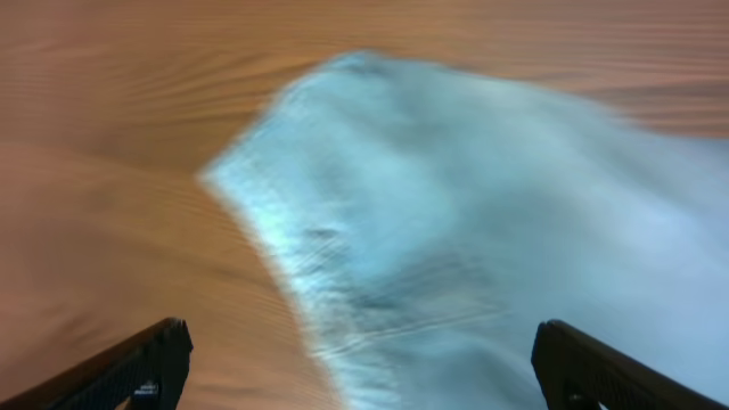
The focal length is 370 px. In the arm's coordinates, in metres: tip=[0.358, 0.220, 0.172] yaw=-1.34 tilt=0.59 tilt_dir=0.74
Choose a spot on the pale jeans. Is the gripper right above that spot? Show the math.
Pale jeans: at (478, 228)
Spot straight below the gripper: (439, 270)
Gap right in the picture ~ 0.027 m
Gap up in the picture ~ 0.029 m
Picture right, in the arm's axes = (cos(yaw), sin(yaw)) = (cos(-1.34), sin(-1.34)) = (0.229, -0.973)
Picture up, in the arm's axes = (-sin(yaw), cos(yaw)) = (0.973, 0.229)
Move = gap right * picture right + gap up * picture up = 0.027 * (0.229, -0.973) + 0.029 * (0.973, 0.229) = (0.034, -0.020) m
Goal = tip + move = (0.358, 0.220) + (0.034, -0.020) = (0.392, 0.200) m
Length of the move = sqrt(0.034**2 + (-0.020)**2) = 0.039 m
Lined up (within 0.02 m)? 0.039 >= 0.02, so no
